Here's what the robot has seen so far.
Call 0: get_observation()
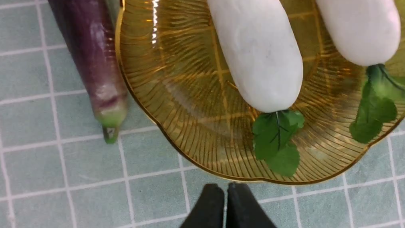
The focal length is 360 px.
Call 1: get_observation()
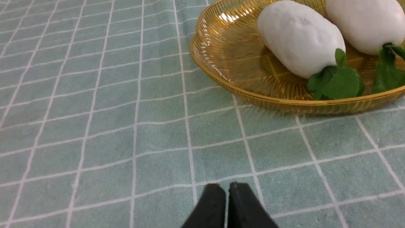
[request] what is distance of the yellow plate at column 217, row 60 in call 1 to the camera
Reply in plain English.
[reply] Its depth is about 388 millimeters.
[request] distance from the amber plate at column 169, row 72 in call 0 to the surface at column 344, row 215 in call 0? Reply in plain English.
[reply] roughly 202 millimeters
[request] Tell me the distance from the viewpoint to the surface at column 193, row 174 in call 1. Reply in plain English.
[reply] Its depth is about 284 millimeters.
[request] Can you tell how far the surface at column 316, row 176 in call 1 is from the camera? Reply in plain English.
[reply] Somewhere near 263 millimeters.
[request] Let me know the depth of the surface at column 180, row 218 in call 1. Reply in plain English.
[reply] I'd estimate 256 millimeters.
